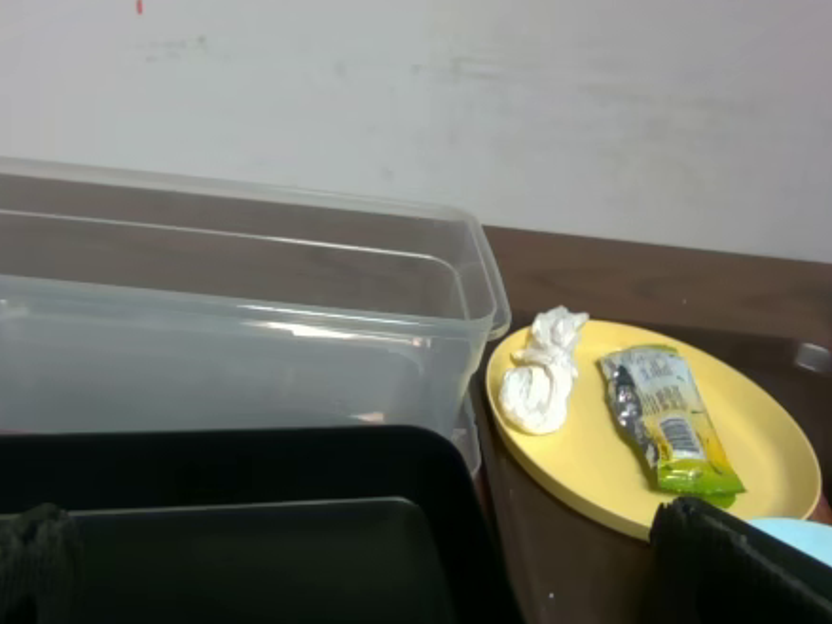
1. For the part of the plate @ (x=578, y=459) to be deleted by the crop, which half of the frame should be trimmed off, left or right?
Right.
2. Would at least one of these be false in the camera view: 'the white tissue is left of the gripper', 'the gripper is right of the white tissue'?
Yes.
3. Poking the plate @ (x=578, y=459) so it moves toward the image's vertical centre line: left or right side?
Right.
